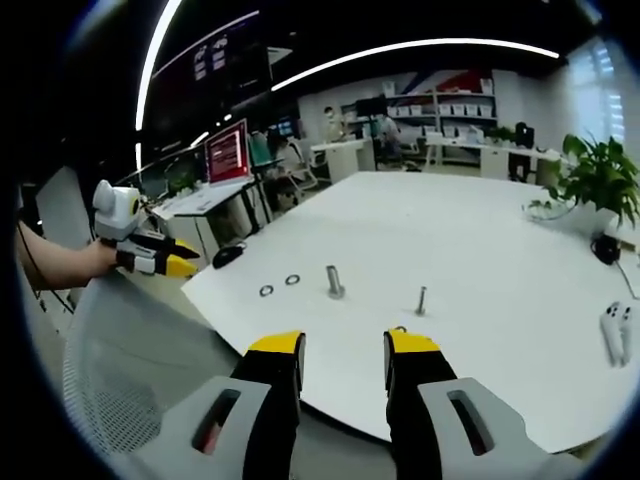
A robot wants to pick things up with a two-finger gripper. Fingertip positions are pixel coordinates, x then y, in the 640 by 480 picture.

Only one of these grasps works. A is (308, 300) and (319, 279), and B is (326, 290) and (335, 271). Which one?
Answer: B

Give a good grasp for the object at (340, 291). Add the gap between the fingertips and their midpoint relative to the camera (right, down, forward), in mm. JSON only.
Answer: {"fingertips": [[320, 282], [348, 278]], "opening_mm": 53, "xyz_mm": [-4, 76, 392]}

